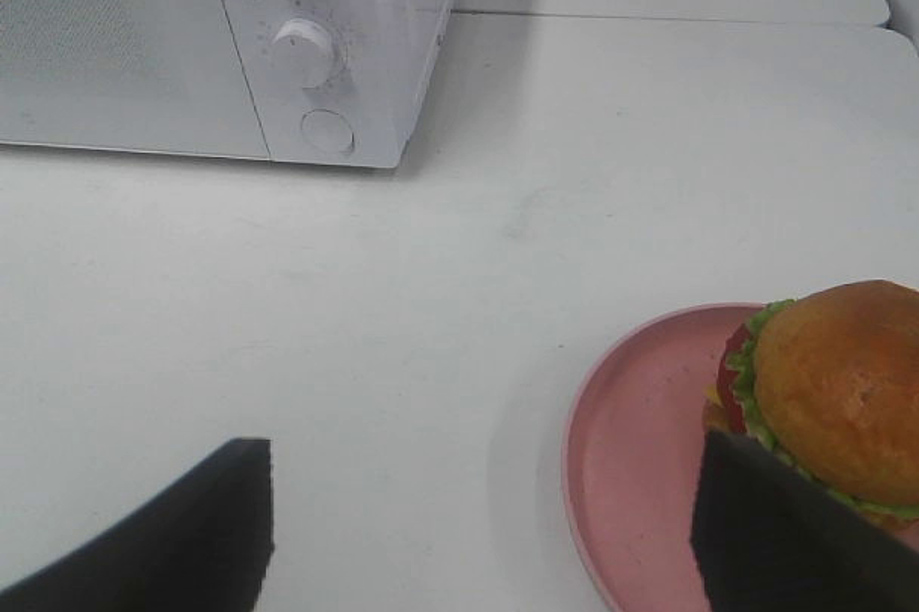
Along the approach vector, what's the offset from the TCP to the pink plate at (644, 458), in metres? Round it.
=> The pink plate at (644, 458) is 0.23 m ahead.
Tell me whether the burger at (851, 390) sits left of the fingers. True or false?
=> false
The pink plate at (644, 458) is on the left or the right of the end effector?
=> Confirmed: right.
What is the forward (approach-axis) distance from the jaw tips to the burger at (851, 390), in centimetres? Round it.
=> 17 cm more.
